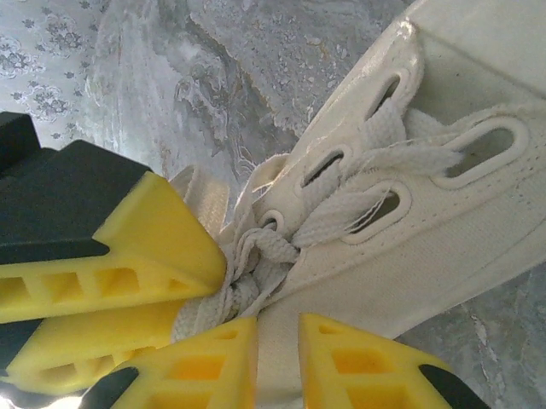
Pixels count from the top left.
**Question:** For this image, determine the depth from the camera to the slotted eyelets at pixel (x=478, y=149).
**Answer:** 8.7 centimeters or so.

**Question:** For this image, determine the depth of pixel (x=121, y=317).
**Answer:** 10.9 centimeters or so.

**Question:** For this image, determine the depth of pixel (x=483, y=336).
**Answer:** 12.9 centimeters or so.

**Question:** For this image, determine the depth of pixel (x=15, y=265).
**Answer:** 7.6 centimeters or so.

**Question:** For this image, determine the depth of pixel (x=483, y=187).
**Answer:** 8.4 centimeters or so.

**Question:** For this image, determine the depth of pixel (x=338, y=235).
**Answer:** 9.7 centimeters or so.

